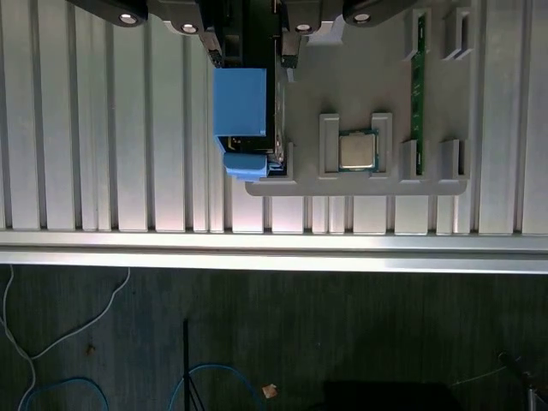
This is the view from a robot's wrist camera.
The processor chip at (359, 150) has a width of 32mm.
